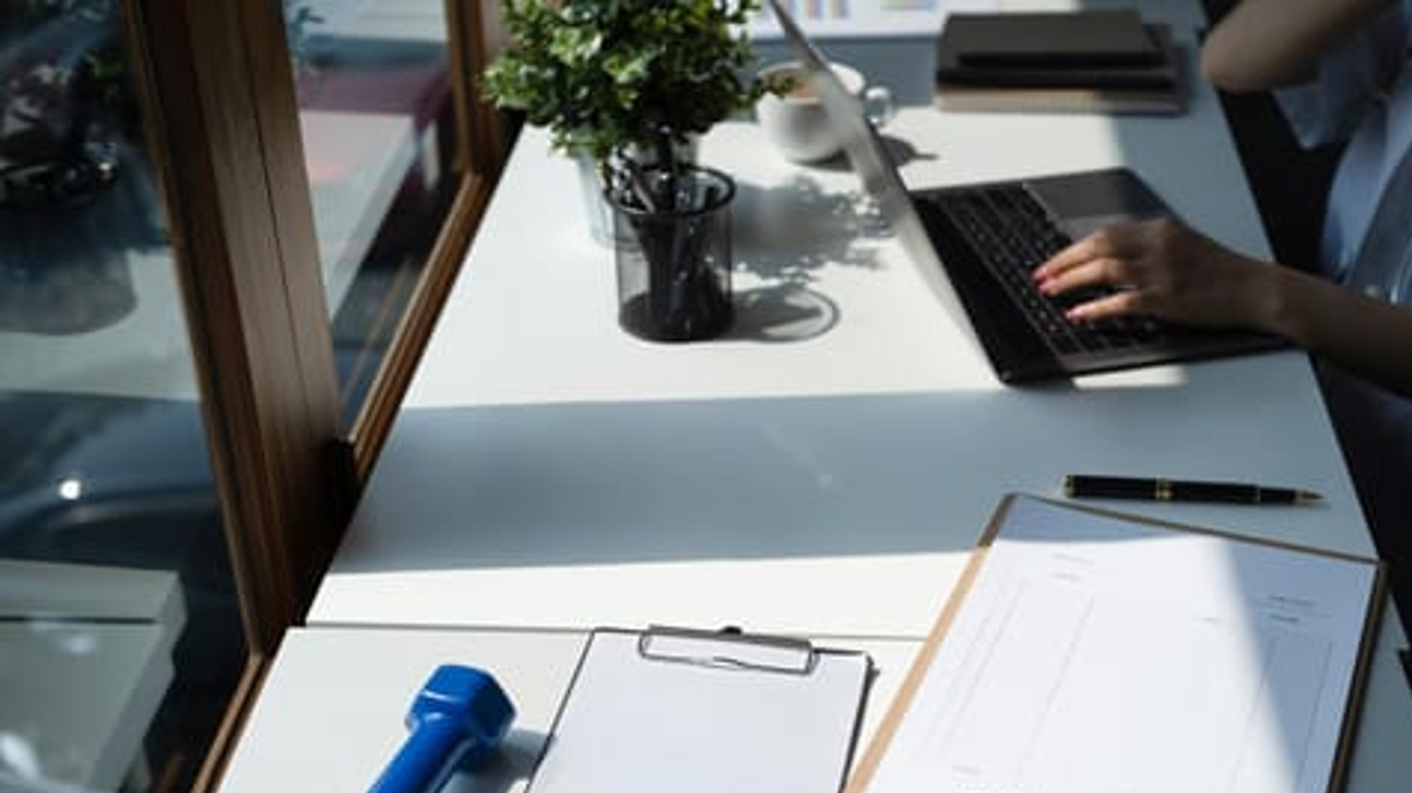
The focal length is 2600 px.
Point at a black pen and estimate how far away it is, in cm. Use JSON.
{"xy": [1181, 491], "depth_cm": 145.9}
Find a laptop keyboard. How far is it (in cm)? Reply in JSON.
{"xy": [1018, 259], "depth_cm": 168.6}
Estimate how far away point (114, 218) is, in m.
1.26
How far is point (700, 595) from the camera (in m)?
1.39
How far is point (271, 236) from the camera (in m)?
1.37
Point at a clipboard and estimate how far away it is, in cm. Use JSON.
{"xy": [1128, 720], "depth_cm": 129.8}
